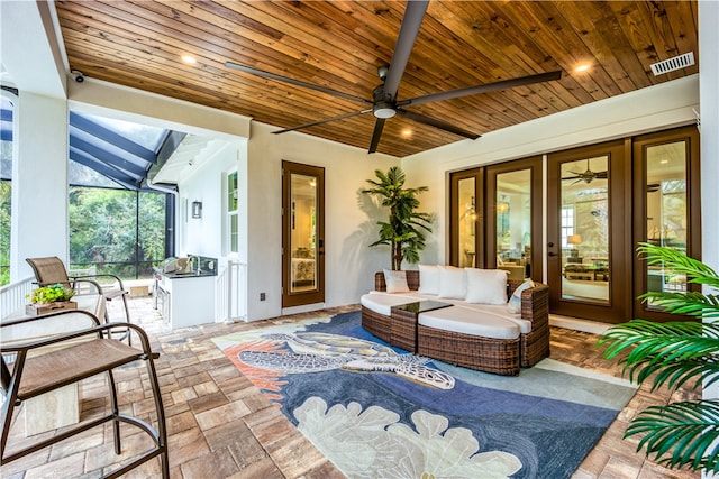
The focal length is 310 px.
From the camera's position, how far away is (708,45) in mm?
1480

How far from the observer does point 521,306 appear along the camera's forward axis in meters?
3.00

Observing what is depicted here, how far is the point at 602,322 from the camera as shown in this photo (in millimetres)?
4098

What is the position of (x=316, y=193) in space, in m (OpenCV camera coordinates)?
(-0.72, -0.77, 5.27)

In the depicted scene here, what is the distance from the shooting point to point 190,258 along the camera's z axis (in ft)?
17.2

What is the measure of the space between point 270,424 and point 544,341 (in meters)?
2.67

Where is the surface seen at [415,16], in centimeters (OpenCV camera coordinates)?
(31, -126, 177)

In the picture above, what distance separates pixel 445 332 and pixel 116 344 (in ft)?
8.32

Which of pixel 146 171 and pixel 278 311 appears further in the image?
pixel 146 171

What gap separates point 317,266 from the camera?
5254mm

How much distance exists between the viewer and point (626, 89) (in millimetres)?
3586

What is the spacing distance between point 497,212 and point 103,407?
523 centimetres

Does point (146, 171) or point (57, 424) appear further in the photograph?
point (146, 171)

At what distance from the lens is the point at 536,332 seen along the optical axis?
2975 mm

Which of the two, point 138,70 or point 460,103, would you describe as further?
point 460,103

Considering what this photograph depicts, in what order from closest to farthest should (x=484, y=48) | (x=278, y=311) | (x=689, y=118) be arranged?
(x=484, y=48)
(x=689, y=118)
(x=278, y=311)

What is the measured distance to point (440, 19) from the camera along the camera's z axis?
7.86ft

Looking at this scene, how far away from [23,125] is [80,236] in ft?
19.3

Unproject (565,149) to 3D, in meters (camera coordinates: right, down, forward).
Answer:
(2.87, -1.25, 4.39)

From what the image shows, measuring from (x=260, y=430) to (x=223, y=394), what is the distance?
63 cm

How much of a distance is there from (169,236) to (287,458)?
8450 mm

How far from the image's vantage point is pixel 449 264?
225 inches

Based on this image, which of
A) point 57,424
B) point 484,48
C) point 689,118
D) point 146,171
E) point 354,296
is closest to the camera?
point 57,424
